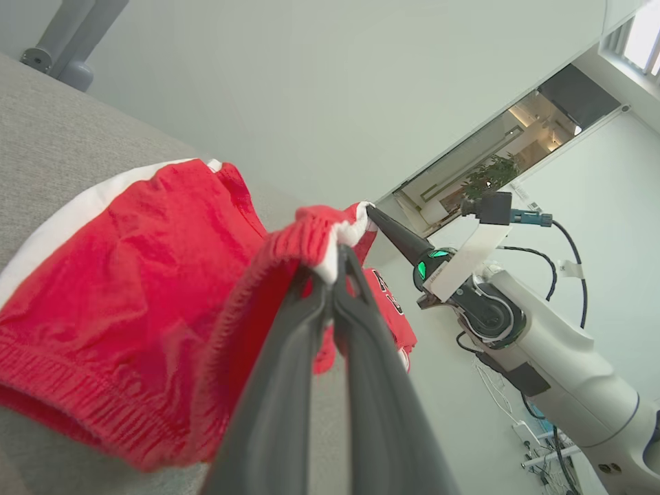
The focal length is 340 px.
| true distance the spot at 1,69 to the spot at 178,45 (inches) | 15.3 |
| true distance the spot at 108,67 to the spot at 116,161 (inches) | 15.9 |
| true distance the spot at 116,47 to the spot at 69,355 (inches) | 22.8 |
| camera-nearest of the spot at 108,67 and the spot at 1,69 | spot at 1,69 |
| closest between the spot at 69,355 and the spot at 336,168 | spot at 69,355 |
